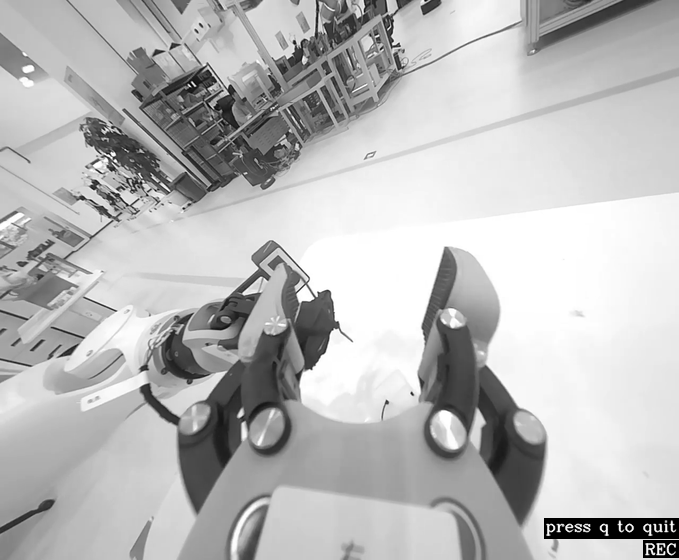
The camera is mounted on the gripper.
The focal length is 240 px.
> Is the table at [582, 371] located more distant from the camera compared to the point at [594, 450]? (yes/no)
Yes.
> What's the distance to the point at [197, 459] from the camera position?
6.1 cm, roughly.
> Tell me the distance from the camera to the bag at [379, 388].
Somewhere near 31.5 cm.
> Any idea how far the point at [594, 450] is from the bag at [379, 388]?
approx 20.9 cm
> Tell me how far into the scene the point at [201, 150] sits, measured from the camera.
Its depth is about 436.2 cm.
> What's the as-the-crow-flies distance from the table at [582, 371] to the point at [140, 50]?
It's about 600.4 cm.
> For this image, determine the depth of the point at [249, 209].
It's roughly 321.8 cm from the lens.
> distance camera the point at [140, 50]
It's about 363.3 cm away.
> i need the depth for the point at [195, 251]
Estimated at 310.5 cm.
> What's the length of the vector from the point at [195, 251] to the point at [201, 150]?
Somewhere around 241.8 cm.
